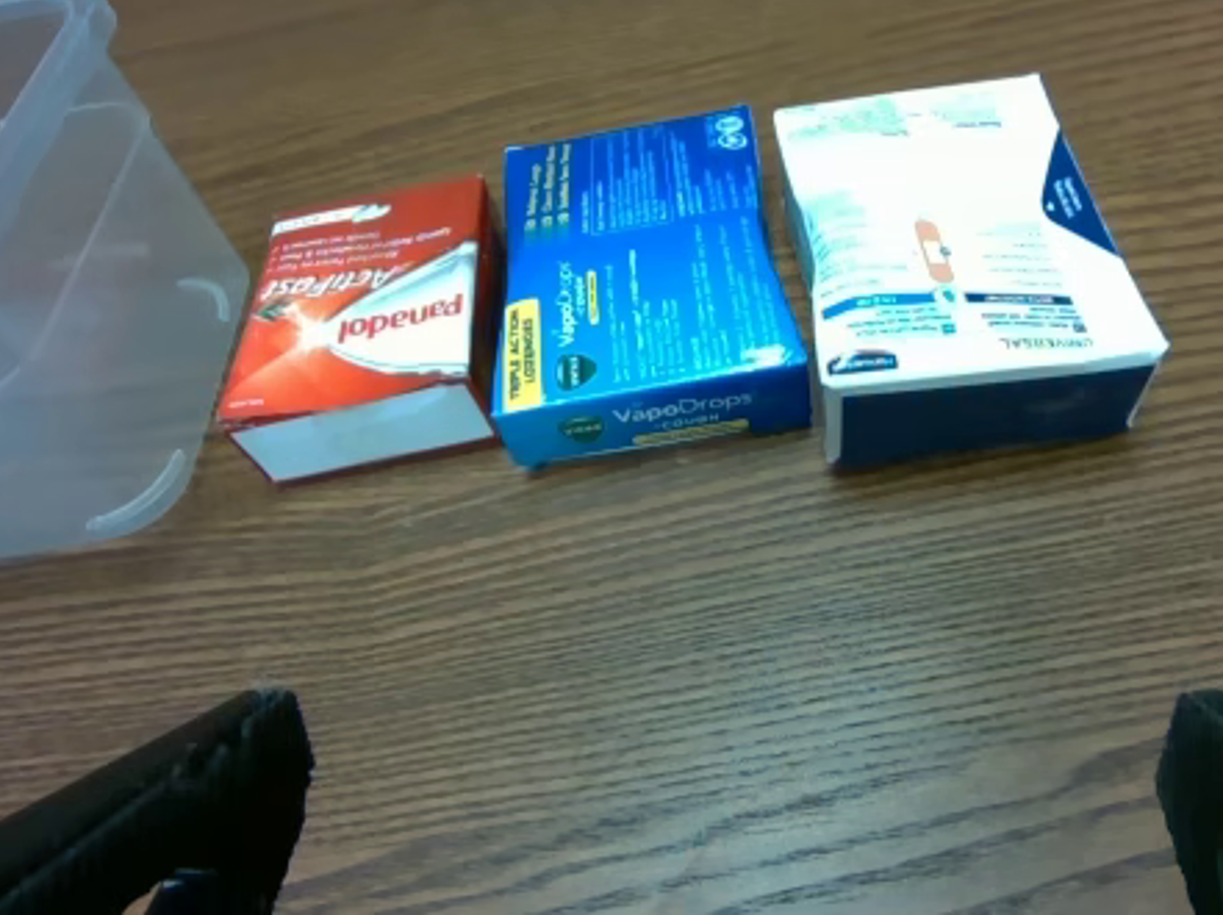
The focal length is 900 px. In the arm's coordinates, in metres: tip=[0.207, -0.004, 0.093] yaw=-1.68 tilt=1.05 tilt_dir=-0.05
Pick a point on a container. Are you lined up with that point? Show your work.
Container: at (42, 267)
Where the gripper would land, going straight down: (782, 890)
Offset right in the picture ≈ -0.172 m
Offset up in the picture ≈ 0.128 m
Picture right, in the arm's axes = (cos(yaw), sin(yaw)) = (cos(-1.68), sin(-1.68)) = (-0.109, -0.994)
Picture up, in the arm's axes = (-sin(yaw), cos(yaw)) = (0.994, -0.109)
Move = offset right × picture right + offset up × picture up = -0.172 × (-0.109, -0.994) + 0.128 × (0.994, -0.109) = (0.146, 0.157) m
Goal = tip + move = (0.207, -0.004) + (0.146, 0.157) = (0.353, 0.153) m
Distance to move = √(0.146² + 0.157²) = 0.214 m
Lined up (within 0.02 m)? 0.214 ≥ 0.02, so no
